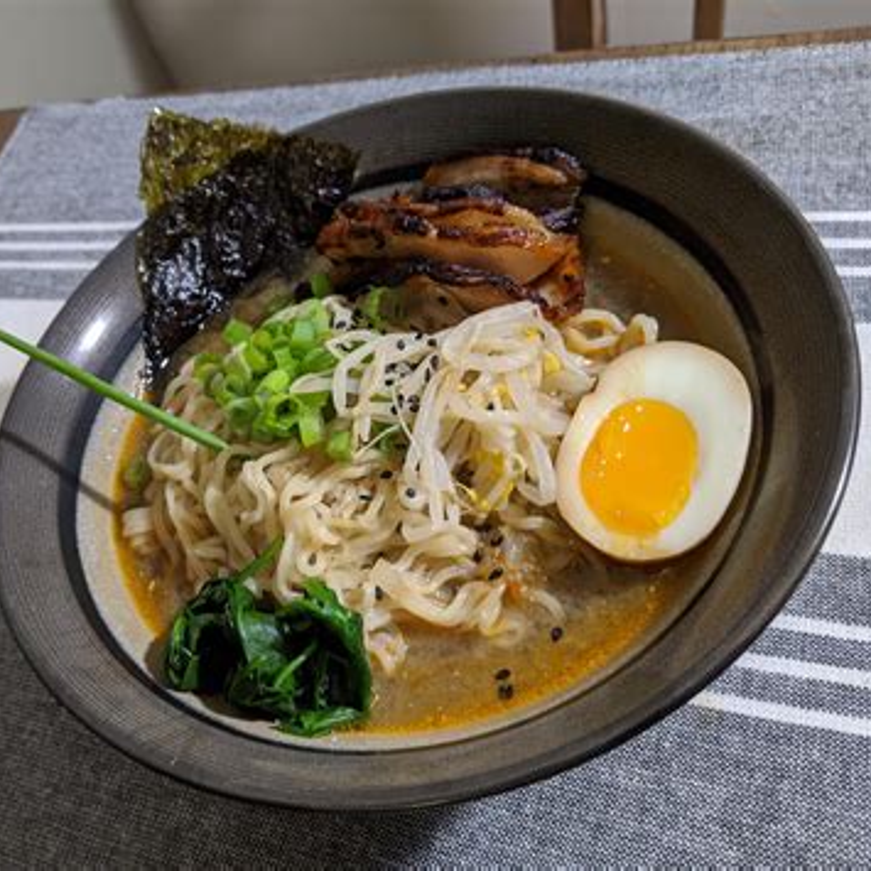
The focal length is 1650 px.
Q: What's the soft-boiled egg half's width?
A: about 43mm
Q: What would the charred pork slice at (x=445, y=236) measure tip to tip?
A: about 66mm
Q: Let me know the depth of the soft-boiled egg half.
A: about 410mm
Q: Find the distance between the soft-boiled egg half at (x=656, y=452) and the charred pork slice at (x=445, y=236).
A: about 81mm
